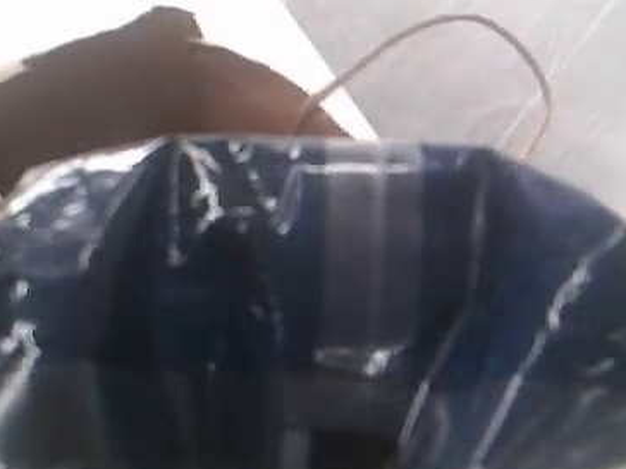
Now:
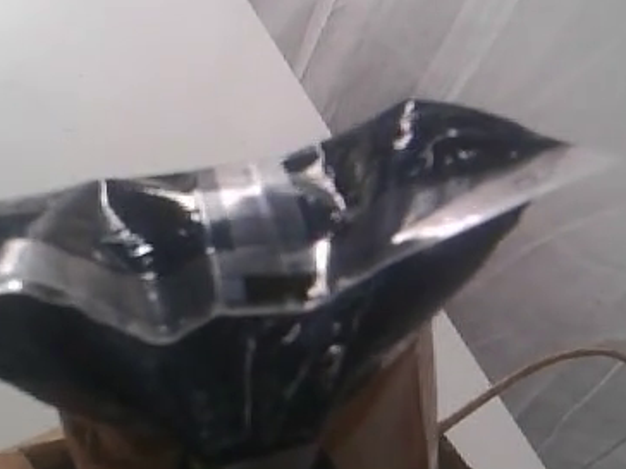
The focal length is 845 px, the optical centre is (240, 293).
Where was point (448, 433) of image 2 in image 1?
hidden
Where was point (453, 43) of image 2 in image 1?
out of view
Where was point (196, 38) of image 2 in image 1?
out of view
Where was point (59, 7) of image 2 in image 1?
out of view
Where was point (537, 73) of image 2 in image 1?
out of view
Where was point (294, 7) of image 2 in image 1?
out of view
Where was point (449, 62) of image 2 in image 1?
out of view
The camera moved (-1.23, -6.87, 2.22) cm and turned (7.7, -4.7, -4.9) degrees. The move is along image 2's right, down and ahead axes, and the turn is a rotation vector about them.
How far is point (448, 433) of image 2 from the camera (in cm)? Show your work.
Same point in image 1: hidden, so can't triangulate
Depth ≈ 66.5 cm
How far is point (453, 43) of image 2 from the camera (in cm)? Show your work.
Same point in image 1: out of view, so can't triangulate
Depth ≈ 86.9 cm
